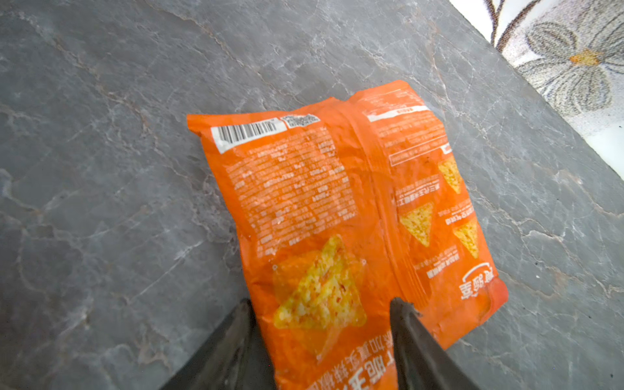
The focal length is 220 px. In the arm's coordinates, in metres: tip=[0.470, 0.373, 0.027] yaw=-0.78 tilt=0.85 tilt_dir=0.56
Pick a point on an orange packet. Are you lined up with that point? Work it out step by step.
Orange packet: pixel (341, 183)
Spot straight below the gripper: (317, 313)
Offset right in the image ~ 0.007 m
Offset up in the image ~ 0.049 m
Image right, in the arm's axes = (cos(yaw), sin(yaw)) = (cos(-0.78), sin(-0.78)) = (0.711, -0.703)
Image up, in the arm's axes = (-sin(yaw), cos(yaw)) = (0.703, 0.711)
Move = offset right * image right + offset up * image up = 0.007 * (0.711, -0.703) + 0.049 * (0.703, 0.711) = (0.039, 0.030) m
Goal = tip + move = (0.470, 0.373) + (0.039, 0.030) = (0.509, 0.403) m
Length of the move = sqrt(0.039**2 + 0.030**2) = 0.049 m
Lined up (within 0.02 m)? 0.049 >= 0.02, so no
